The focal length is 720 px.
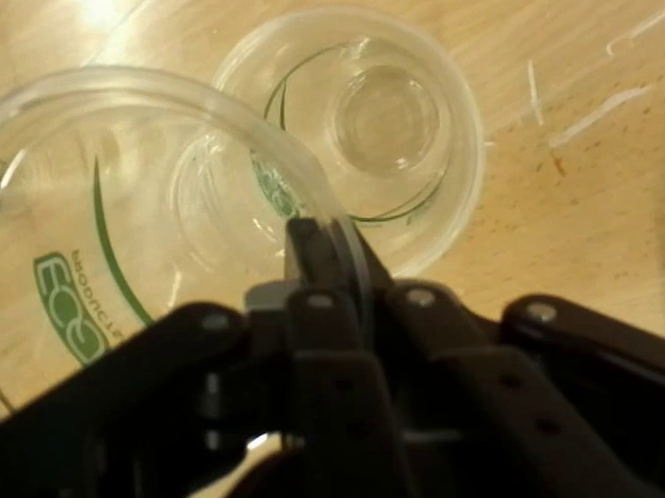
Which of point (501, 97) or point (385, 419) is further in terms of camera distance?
point (501, 97)

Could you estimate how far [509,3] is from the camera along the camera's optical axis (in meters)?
0.32

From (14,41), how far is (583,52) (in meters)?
0.29

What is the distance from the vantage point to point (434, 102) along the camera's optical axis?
0.32 metres

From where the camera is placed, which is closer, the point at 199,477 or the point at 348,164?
the point at 199,477

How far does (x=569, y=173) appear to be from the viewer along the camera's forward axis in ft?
1.09

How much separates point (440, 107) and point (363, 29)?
0.05 metres

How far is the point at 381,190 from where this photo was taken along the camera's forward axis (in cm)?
33.2

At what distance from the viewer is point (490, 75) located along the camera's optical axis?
1.072 ft

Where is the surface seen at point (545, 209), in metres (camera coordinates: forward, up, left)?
(0.338, 0.018, -0.093)

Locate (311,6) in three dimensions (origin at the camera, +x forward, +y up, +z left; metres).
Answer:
(0.335, 0.113, 0.010)

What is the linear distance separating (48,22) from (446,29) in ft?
0.68

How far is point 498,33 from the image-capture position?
1.056ft

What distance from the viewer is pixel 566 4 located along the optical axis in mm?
313

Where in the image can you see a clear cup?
(63,220)

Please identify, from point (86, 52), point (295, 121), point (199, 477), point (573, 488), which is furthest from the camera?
point (86, 52)

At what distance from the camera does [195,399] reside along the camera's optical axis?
0.371ft

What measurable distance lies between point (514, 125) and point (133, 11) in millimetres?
194
